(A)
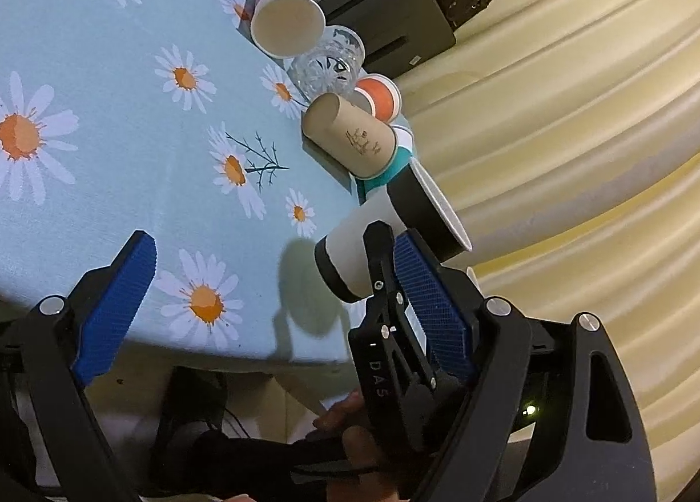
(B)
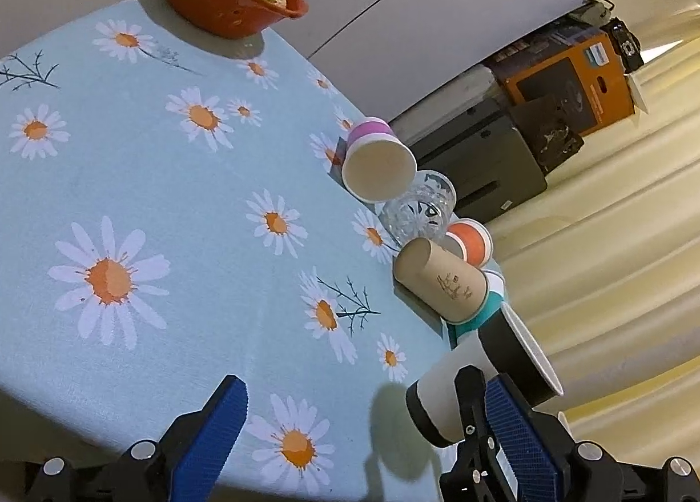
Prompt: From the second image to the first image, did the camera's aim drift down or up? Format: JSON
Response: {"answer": "down"}

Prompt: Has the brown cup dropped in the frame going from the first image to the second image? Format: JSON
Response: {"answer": "yes"}

